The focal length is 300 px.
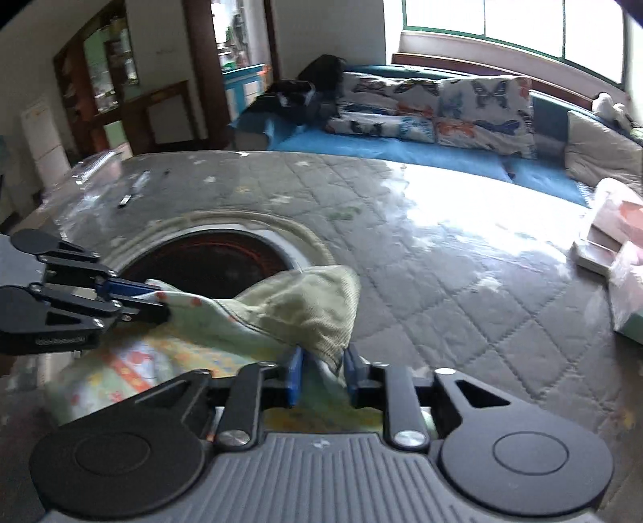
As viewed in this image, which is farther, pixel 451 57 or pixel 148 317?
pixel 451 57

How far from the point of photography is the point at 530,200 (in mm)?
321

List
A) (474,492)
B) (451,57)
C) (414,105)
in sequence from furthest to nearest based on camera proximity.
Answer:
(451,57) > (414,105) > (474,492)

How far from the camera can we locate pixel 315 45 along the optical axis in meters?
1.516

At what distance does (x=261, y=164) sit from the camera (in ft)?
1.439

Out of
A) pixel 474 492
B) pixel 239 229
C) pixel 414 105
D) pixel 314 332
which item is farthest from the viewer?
pixel 414 105

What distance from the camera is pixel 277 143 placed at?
4.340 feet

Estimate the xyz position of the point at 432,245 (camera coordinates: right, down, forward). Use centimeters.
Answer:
(10.5, -3.2, 26.8)

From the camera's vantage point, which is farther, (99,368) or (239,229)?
(239,229)

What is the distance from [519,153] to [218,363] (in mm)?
1683

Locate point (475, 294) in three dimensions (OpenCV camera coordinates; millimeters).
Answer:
(125, 13, 220)

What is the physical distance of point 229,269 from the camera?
27.0 cm

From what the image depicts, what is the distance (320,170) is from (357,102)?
54.88 inches

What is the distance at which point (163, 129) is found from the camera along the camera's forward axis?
2.402 metres

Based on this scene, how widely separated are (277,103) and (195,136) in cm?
158.7

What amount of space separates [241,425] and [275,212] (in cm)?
29.3

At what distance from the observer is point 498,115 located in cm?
120.7

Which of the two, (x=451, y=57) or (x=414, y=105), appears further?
(x=451, y=57)

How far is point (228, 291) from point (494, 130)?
63.87 inches

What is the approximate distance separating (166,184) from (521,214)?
20.77 inches

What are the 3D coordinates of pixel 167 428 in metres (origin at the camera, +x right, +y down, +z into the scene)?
(-0.035, 0.033, 0.054)

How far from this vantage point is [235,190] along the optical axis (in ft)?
1.261

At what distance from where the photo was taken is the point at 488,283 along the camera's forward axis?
22.8cm
